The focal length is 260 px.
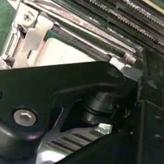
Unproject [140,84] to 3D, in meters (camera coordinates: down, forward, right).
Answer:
(0.001, 0.119, 0.027)

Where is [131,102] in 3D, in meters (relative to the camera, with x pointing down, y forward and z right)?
(0.009, 0.114, 0.022)

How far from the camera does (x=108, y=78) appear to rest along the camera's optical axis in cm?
11.1

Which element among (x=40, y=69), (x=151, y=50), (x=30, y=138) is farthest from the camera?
(x=151, y=50)

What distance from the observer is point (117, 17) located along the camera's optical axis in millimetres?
151

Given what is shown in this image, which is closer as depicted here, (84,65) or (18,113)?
(18,113)

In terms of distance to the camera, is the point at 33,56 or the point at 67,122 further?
the point at 33,56

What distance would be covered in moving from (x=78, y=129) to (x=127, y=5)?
7.6 cm

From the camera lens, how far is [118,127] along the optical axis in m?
0.11

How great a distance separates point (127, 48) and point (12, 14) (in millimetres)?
73

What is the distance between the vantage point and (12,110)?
77mm

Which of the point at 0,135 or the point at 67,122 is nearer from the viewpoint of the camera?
the point at 0,135

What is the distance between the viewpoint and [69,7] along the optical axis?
0.509 feet

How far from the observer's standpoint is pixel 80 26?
159mm

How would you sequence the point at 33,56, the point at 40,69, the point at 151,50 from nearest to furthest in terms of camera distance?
the point at 40,69 → the point at 151,50 → the point at 33,56

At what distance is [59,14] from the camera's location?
0.519ft

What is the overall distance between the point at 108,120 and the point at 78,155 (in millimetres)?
40

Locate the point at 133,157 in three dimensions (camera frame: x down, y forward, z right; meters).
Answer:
(0.022, 0.075, 0.015)

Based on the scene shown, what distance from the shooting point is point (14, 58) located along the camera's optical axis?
18.2cm

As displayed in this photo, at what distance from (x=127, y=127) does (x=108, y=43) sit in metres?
0.08

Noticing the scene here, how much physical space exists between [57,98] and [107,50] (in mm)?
79

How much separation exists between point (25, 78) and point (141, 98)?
0.150 ft

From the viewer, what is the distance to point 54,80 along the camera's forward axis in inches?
3.78
